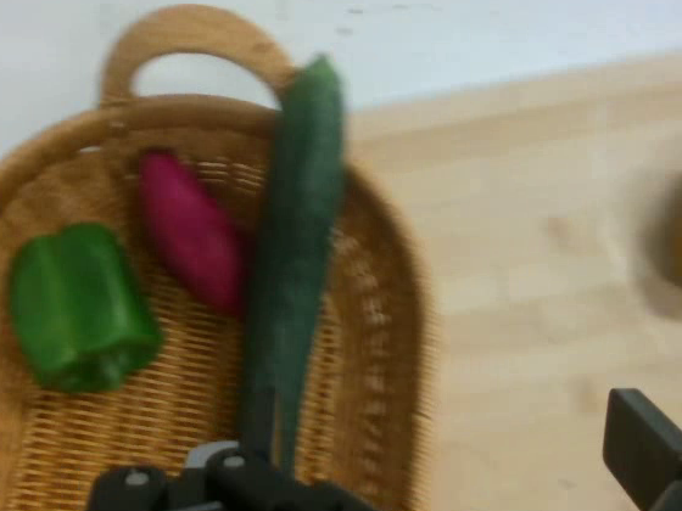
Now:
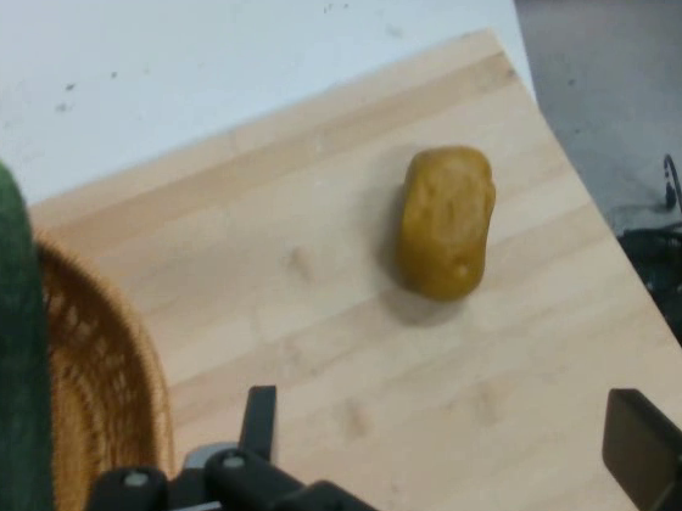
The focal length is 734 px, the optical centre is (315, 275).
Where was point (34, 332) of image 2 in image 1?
[328, 241]
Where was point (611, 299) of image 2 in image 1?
out of view
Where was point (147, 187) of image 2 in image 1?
[420, 124]
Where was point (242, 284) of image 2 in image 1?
[497, 238]
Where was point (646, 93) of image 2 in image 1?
out of view
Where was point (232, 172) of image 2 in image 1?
[506, 124]
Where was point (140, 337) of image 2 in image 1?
[420, 268]
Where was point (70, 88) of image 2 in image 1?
[361, 12]
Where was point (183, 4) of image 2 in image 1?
out of view
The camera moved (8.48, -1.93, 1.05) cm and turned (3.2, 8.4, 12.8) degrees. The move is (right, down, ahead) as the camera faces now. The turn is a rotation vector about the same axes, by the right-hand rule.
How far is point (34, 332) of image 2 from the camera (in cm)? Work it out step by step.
Match in image 1: (328, 241)
Lens distortion: small
With the camera's turn undone = (328, 241) rotated by (-3.2, -8.4, -12.8) degrees = (217, 292)
Parallax in x = 217 - 34 = 183 px
Pixels from centre = 217 - 315 = -98 px
Depth = (focal length * move right - pixels from centre * move ahead) / parallax = (734 * 8.48 - (-98) * 1.05) / 183 = (6224.32 - (-102.9)) / 183 = 6327.22 / 183 = 34.6 cm
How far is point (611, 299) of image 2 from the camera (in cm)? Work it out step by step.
Match in image 1: out of view, so can't triangulate
Estimated depth: about 46.3 cm
